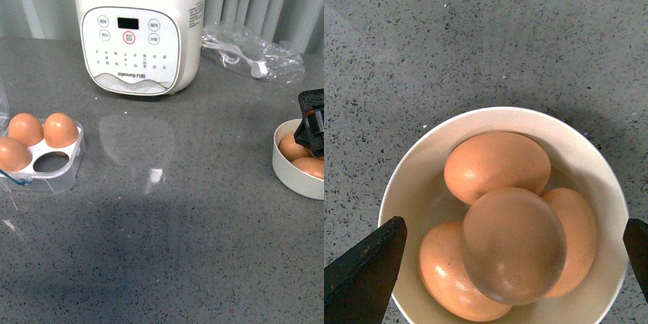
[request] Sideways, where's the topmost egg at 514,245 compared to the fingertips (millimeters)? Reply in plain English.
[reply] 1 mm to the right or so.
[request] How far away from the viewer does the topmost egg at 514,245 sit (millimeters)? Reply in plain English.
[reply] I'd say 94 mm.
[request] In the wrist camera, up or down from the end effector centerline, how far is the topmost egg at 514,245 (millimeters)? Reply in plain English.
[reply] Approximately 2 mm down.
